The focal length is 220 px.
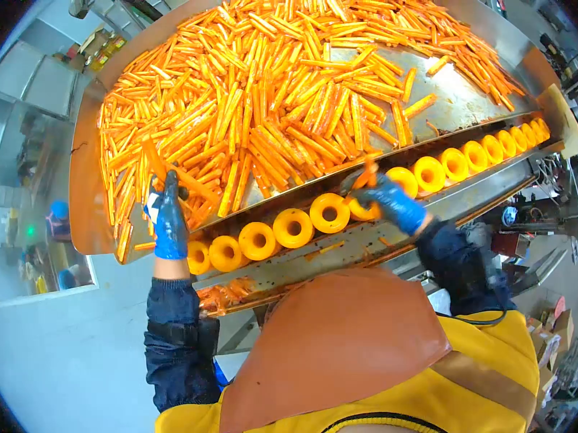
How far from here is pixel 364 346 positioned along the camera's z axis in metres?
0.19

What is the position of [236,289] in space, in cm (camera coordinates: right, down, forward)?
(-16.8, 23.0, 66.6)

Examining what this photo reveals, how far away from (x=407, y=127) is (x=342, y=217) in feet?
0.82

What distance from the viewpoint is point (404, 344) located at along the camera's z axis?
0.17 m

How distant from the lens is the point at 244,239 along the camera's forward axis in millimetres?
501

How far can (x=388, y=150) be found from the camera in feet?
1.39

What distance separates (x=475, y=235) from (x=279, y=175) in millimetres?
1351

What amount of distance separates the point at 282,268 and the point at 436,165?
52.2 cm

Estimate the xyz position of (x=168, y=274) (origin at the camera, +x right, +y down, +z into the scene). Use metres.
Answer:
(-0.188, 0.090, 0.304)

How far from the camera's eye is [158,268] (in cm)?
30.1

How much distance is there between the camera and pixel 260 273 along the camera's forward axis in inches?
26.53

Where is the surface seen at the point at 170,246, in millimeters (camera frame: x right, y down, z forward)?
(-183, 45, 305)

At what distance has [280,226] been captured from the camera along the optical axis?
0.49 m

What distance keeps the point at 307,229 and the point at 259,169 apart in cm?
16.5

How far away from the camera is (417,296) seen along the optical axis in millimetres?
232

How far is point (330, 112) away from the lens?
414mm

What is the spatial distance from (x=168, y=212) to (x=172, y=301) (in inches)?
5.44
